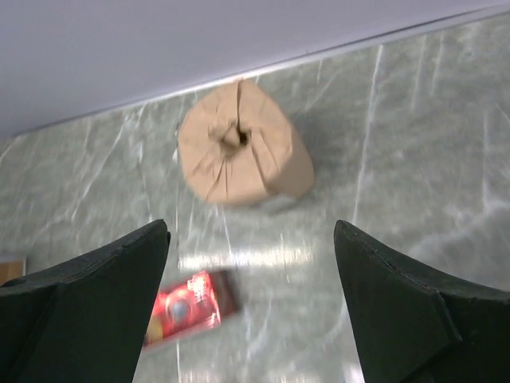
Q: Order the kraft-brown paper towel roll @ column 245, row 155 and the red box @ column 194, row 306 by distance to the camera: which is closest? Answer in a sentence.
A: Between the kraft-brown paper towel roll @ column 245, row 155 and the red box @ column 194, row 306, the one that comes first in depth is the kraft-brown paper towel roll.
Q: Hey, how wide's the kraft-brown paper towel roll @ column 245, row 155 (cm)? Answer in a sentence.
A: The kraft-brown paper towel roll @ column 245, row 155 is roughly 10.6 cm across.
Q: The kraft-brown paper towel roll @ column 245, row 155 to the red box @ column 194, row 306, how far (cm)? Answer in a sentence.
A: The kraft-brown paper towel roll @ column 245, row 155 and the red box @ column 194, row 306 are 17.7 cm apart.
